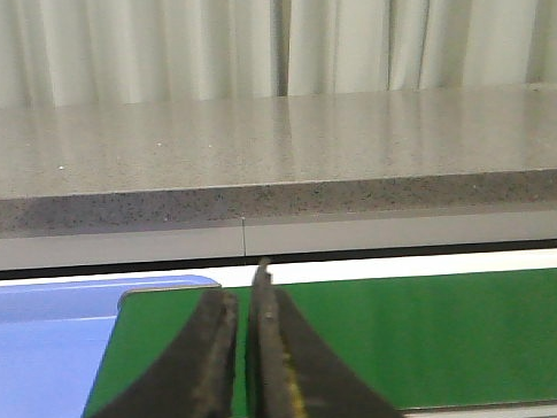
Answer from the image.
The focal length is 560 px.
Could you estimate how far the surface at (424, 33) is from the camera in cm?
approximately 115.6 centimeters

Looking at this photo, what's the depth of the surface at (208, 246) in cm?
approximately 63.2 centimeters

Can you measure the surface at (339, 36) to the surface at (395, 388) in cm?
approximately 93.8 centimeters

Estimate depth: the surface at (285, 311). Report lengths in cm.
approximately 10.4 centimeters

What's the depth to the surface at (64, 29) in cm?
approximately 108.7 centimeters

